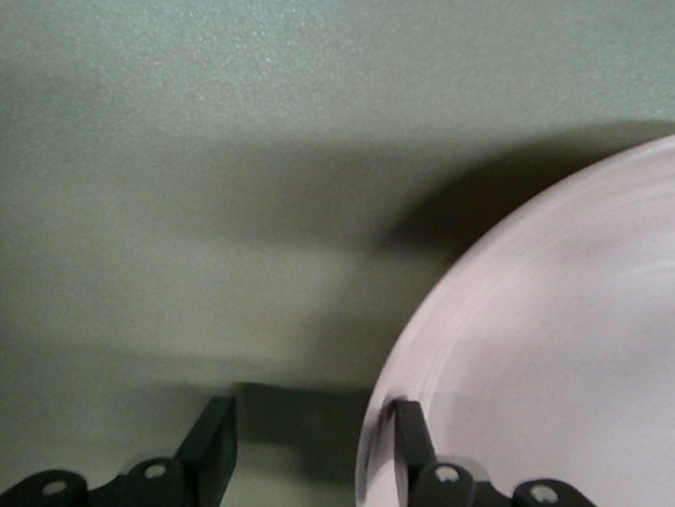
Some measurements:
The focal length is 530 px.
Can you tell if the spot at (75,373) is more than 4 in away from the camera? Yep.
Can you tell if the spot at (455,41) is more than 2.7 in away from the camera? Yep.
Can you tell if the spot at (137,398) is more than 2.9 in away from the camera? Yep.
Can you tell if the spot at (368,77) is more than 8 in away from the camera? Nope.
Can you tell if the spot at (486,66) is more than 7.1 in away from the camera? Nope.
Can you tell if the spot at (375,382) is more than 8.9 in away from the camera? Nope.
